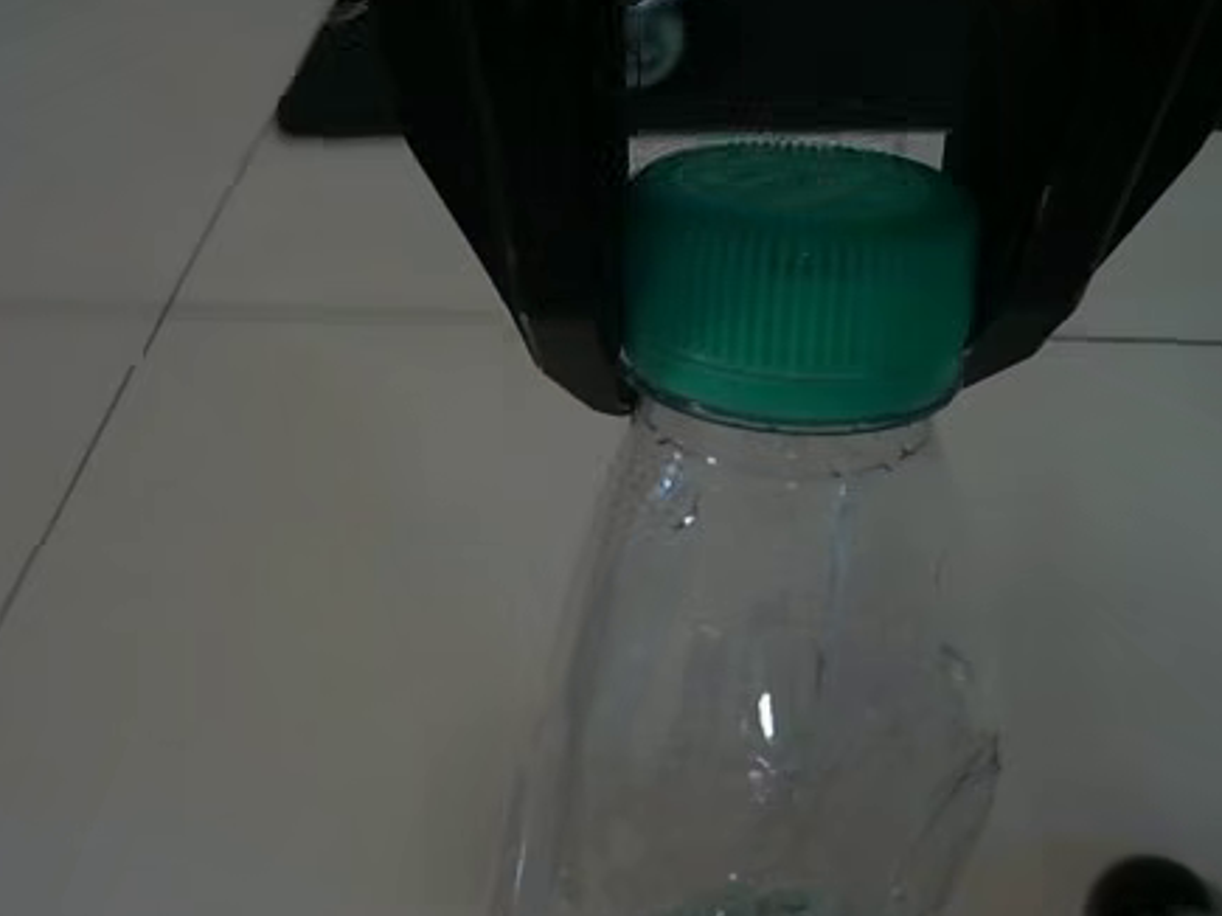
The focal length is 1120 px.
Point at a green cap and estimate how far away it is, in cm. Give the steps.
Position in the image: (799, 273)
Edges: (628, 275), (970, 298)
Apparent size = √((970 − 628)² + (298 − 275)²) = 343 px
Actual size ≈ 2.7 cm
Depth = focal length × actual size / apparent size = 1120 × 2.7 / 343 = 8.8 cm
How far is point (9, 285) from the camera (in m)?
0.917
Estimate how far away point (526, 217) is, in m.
0.076
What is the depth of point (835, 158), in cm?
9.3
